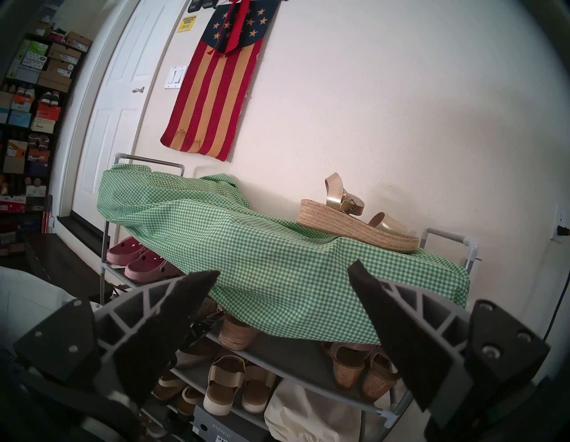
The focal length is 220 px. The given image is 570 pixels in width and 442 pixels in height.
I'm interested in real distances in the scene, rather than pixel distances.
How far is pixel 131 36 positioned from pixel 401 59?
174.9 centimetres

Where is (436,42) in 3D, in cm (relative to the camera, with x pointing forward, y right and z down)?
(54.7, 49.3, -55.3)

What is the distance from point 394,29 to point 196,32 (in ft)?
2.820

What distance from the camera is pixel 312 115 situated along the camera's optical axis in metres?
0.688

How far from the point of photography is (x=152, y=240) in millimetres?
446

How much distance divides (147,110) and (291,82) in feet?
2.413

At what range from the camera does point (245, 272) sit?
0.359m

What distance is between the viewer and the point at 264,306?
348mm

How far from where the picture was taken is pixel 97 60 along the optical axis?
3.939ft

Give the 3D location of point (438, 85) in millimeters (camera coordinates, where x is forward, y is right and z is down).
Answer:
(554, 468, -391)

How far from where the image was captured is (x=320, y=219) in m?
0.423

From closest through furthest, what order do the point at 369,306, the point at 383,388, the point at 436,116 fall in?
the point at 369,306 → the point at 383,388 → the point at 436,116

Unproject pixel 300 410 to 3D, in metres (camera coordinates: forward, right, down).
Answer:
(0.403, 0.040, 0.416)

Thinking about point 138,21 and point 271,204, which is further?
point 138,21

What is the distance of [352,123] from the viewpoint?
0.645 m

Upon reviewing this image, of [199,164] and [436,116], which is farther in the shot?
[199,164]

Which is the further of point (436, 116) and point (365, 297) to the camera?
point (436, 116)

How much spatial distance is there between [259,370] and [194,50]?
4.126ft

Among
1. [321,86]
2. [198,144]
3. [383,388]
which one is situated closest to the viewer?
[383,388]

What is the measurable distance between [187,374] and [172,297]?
24.19 inches

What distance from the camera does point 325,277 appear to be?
0.313 m

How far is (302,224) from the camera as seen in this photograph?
0.434 meters

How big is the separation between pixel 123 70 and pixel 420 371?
188.1cm
